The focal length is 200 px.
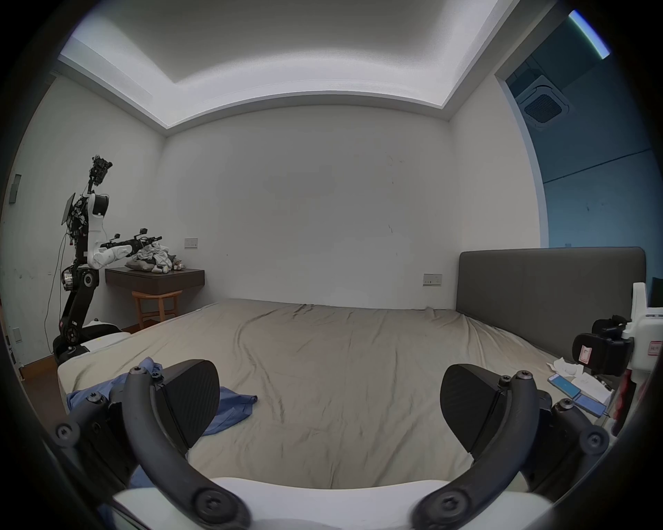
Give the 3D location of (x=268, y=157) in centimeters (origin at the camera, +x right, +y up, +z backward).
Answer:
(-55.8, 95.3, -150.5)

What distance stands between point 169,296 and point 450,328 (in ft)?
6.211

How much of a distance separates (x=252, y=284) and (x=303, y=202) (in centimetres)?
79.5

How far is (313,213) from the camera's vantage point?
1514 mm

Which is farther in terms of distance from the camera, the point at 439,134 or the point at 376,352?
the point at 439,134

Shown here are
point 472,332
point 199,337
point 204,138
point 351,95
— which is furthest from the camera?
point 204,138

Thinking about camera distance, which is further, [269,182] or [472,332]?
[269,182]

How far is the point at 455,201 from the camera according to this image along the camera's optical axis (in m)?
1.465

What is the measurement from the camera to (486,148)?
1.008 m

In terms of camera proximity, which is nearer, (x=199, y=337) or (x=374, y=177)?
(x=199, y=337)

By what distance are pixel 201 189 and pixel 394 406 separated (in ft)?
6.974

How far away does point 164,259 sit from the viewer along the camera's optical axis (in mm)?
1246

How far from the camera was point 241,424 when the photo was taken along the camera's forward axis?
1.103 feet

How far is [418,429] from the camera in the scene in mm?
336

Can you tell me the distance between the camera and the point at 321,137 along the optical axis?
1.484m

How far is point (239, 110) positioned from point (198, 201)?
102.9 centimetres

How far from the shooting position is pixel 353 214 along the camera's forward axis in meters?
1.504

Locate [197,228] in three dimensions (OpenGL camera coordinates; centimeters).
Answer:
(-126.6, 35.0, -155.2)

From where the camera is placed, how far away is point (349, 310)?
1436 millimetres

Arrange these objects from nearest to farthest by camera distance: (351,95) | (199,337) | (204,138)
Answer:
(199,337) < (351,95) < (204,138)

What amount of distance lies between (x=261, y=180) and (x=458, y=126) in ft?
6.274

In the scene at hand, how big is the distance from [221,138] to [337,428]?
2322 millimetres

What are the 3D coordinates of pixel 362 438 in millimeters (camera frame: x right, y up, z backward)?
(69, -390, -328)
